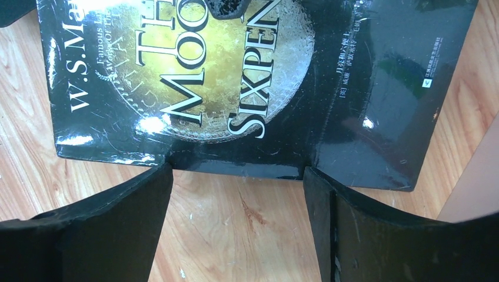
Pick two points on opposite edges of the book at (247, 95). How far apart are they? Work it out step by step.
Physical span ~ 21.0 cm
Endpoints: (49, 95), (445, 95)
Span in pixels = 445 - 49 = 396 px
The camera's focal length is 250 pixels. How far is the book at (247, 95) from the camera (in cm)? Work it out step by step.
Depth = focal length * physical span / span in pixels = 250 * 21.0 / 396 = 13.3 cm
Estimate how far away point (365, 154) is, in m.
0.142
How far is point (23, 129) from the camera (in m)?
0.176
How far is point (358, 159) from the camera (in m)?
0.143
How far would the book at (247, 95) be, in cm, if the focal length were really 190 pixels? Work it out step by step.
Depth = focal length * physical span / span in pixels = 190 * 21.0 / 396 = 10.1 cm
